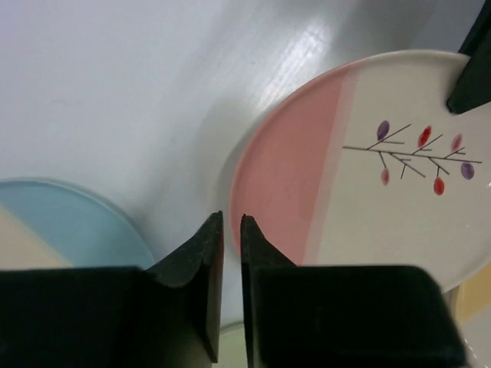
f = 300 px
how far is the pink-segment plate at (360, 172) away from the gripper tips
Answer in centimetres. Just the number.
10.2

